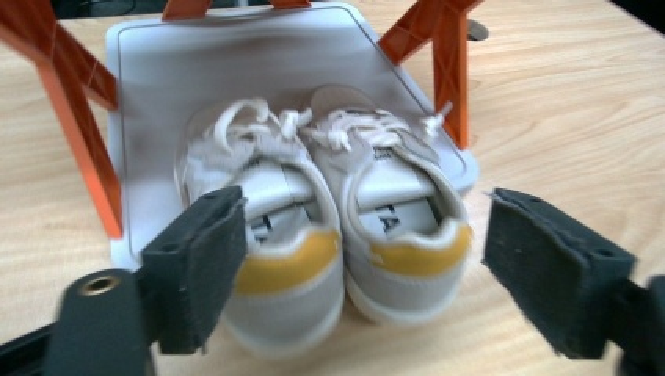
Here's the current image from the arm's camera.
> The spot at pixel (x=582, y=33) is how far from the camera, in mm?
401 millimeters
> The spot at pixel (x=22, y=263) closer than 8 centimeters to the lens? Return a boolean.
False
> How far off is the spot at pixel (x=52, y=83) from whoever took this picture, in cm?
15.8 centimeters
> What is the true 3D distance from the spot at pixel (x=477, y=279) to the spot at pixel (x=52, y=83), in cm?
24.9 centimeters
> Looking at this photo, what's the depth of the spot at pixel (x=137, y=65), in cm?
27.9 centimeters
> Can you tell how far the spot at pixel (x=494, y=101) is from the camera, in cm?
31.1 centimeters
